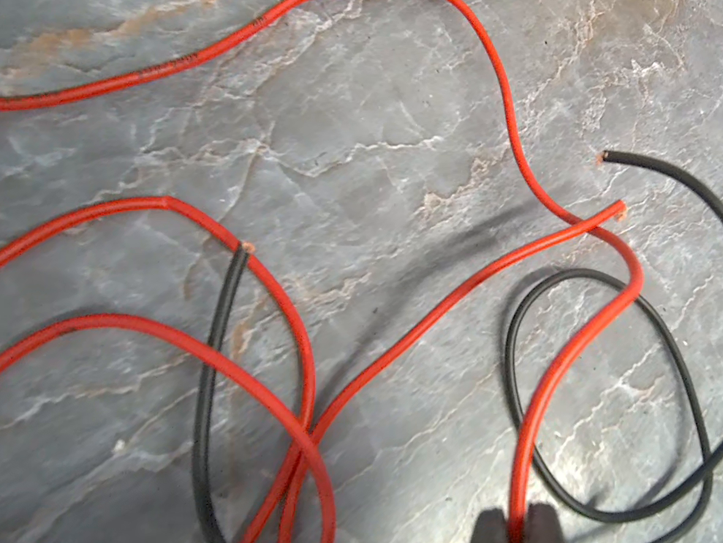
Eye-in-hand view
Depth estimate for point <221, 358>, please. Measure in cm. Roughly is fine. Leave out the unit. 14
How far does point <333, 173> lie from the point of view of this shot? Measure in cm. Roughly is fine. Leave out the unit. 16
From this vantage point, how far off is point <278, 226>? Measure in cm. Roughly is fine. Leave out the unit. 16
